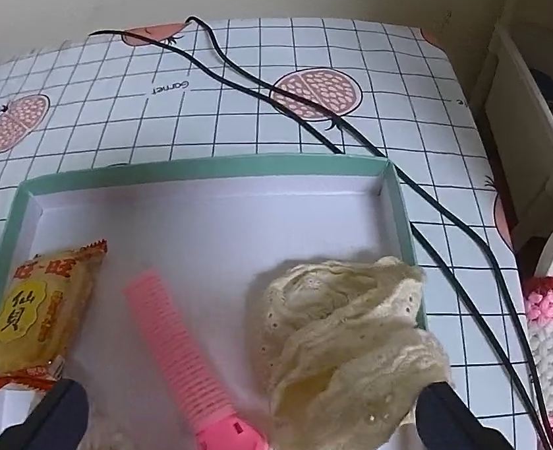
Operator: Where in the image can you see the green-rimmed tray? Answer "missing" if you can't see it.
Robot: (14, 223)
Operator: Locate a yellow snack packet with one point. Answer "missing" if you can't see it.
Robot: (44, 315)
